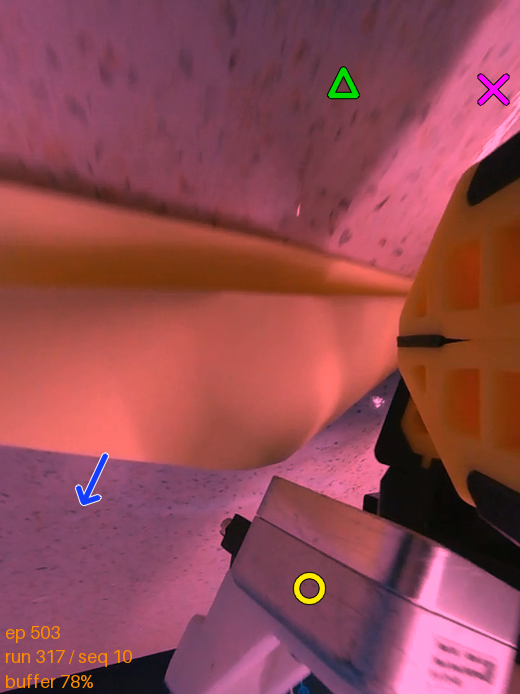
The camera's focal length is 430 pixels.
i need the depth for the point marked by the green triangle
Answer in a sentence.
The distance between the lens and the point marked by the green triangle is 8.1 cm.
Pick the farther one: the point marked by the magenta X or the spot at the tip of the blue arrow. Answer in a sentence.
In this photo, of the point marked by the magenta X and the spot at the tip of the blue arrow, the more distant one is the spot at the tip of the blue arrow.
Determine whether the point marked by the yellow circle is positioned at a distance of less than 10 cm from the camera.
yes
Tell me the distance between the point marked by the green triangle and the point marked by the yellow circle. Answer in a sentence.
The estimated distance from the point marked by the yellow circle to the point marked by the green triangle is 9.3 cm.
